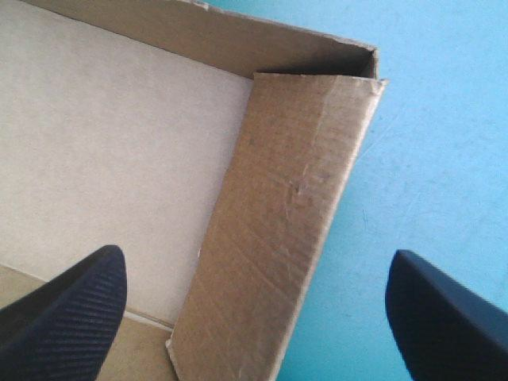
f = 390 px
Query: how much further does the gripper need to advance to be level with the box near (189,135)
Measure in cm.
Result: 14.6 centimetres
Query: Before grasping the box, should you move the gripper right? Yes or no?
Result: no
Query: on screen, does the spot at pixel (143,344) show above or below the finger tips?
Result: below
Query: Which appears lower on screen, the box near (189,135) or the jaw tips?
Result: the jaw tips
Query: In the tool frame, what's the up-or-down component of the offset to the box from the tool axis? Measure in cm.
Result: 0.5 centimetres up
